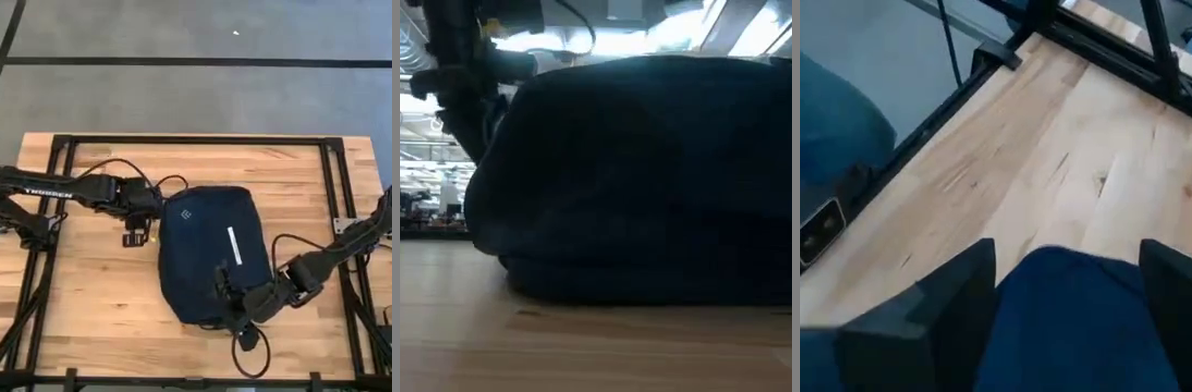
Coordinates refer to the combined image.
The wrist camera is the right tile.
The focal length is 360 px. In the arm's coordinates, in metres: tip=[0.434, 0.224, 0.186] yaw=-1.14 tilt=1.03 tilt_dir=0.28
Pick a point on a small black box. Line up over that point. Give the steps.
Small black box: at (813, 226)
Where the gripper would land: (1005, 348)
Offset right in the picture ~ -0.133 m
Offset up in the picture ~ 0.077 m
Picture right, in the arm's axes = (cos(yaw), sin(yaw)) = (cos(-1.14), sin(-1.14)) = (0.418, -0.909)
Picture up, in the arm's axes = (-sin(yaw), cos(yaw)) = (0.909, 0.418)
Move = offset right * picture right + offset up * picture up = -0.133 * (0.418, -0.909) + 0.077 * (0.909, 0.418) = (0.014, 0.153) m
New position = tip + move = (0.434, 0.224) + (0.014, 0.153) = (0.448, 0.377) m
Length of the move = sqrt(0.014**2 + 0.153**2) = 0.154 m
Lined up before moving (within 0.02 m)? 0.154 >= 0.02, so no
